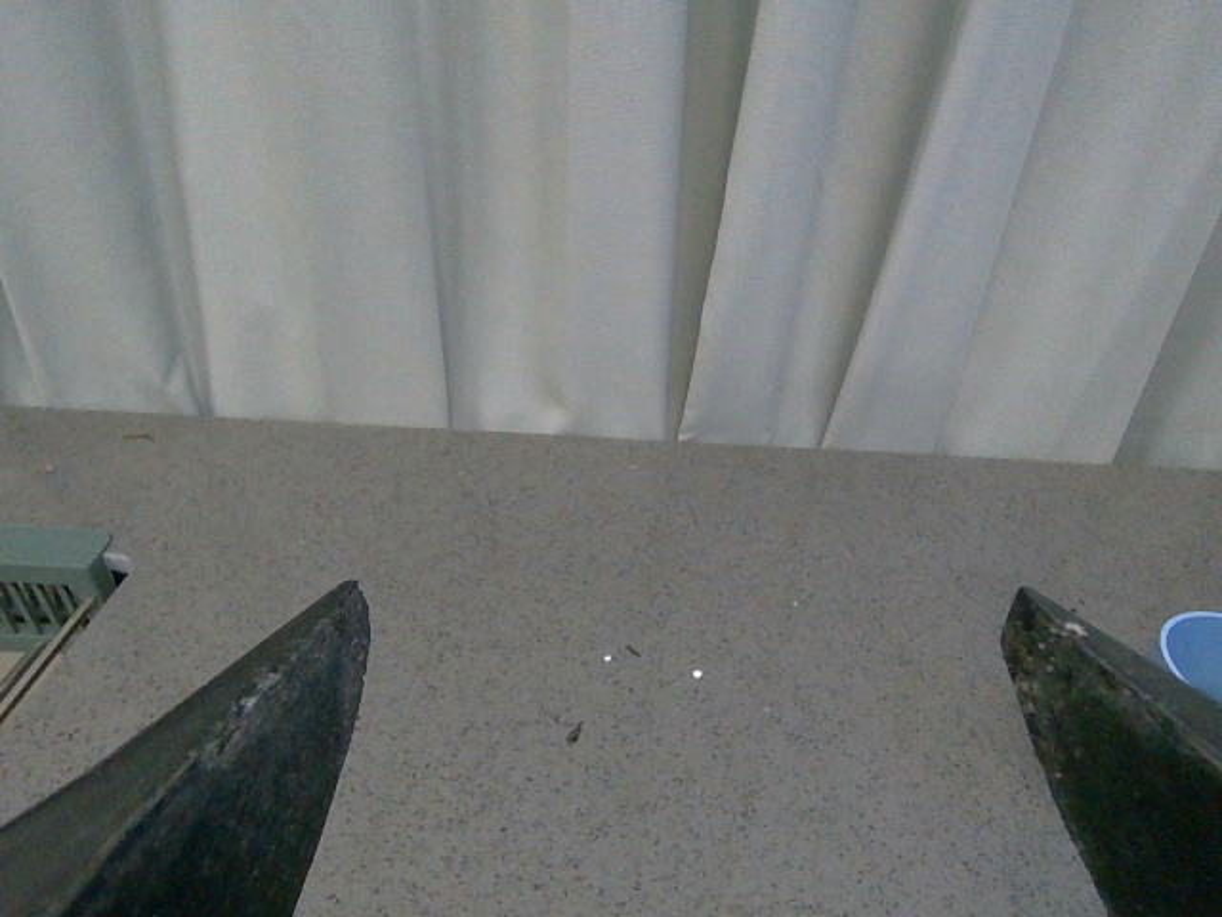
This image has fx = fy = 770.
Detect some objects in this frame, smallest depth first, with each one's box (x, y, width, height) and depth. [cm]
- blue bowl: [1161, 611, 61, 92], 36.5 cm
- green dish rack: [0, 523, 116, 197], 47.8 cm
- white curtain: [0, 0, 1222, 468], 55.1 cm

